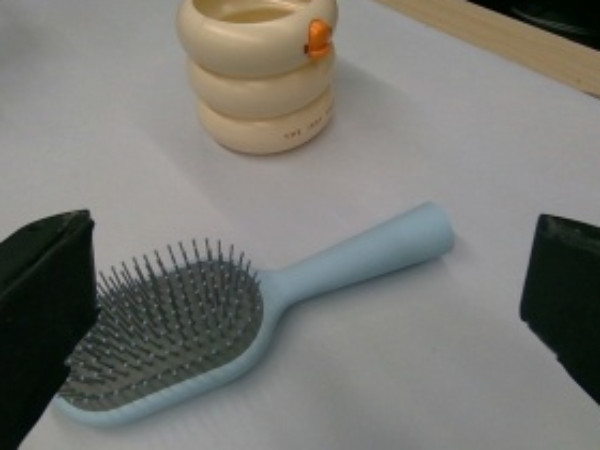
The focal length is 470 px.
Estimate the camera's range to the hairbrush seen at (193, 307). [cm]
around 23.6 centimeters
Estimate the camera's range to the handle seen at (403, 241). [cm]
around 25.1 centimeters
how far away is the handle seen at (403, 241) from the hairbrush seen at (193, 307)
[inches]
around 4.6 inches
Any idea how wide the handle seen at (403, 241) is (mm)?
around 23 millimeters
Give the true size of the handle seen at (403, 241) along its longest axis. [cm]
around 10.3 centimeters
